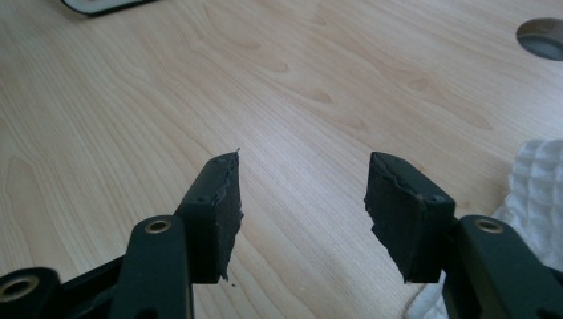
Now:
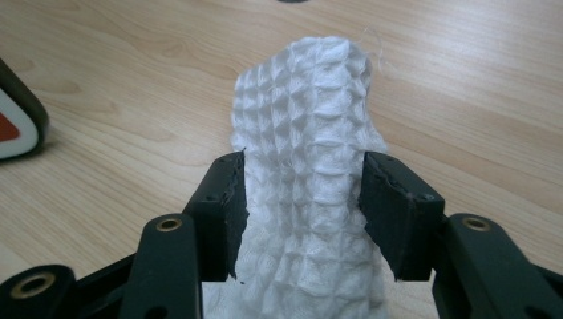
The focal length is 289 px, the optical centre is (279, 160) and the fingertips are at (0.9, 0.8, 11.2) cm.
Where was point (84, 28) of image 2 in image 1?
[331, 43]
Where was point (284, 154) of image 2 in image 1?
out of view
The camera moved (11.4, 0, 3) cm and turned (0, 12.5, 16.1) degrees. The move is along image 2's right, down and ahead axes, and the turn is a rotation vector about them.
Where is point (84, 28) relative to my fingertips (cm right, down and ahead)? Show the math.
In image 1: (331, 43)
Lens distortion: small
Corrected for the turn = (331, 43) rotated by (0, -12.5, -16.1) degrees = (234, 42)
Disparity in x = 234 - 84 = 150 px
Pixels from centre = 234 - 279 = -45 px
Depth = (focal length × move right - pixels from centre × move ahead) / disparity = (289 × 11.4 - (-45) × 3) / 150 = (3294.6 - (-135)) / 150 = 3429.6 / 150 = 22.9 cm
Right of the camera ≈ -15.7 cm
Down from the camera ≈ -10.5 cm
From the fingertips = (right, down, depth) - fingertips = (-15.7, -10.5, 22.9) - (0.9, 0.8, 11.2) = (-16.6, -11.3, 11.7) cm
Between the fingers? no
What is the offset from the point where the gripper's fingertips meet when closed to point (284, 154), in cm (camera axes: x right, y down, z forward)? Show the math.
In image 1: out of view, so can't triangulate
Estimated depth ≈ 10.8 cm
Right of the camera = (x - centre x) × depth / focal length = (284 - 279) × 10.8 / 289 = 0.2 cm
Down from the camera = (y - centre y) × depth / focal length = (154 - 160) × 10.8 / 289 = -0.2 cm
From the fingertips = (right, down, depth) - fingertips = (0.2, -0.2, 10.8) - (0.9, 0.8, 11.2) = (-0.7, -1.0, -0.4) cm
Between the fingers? maybe
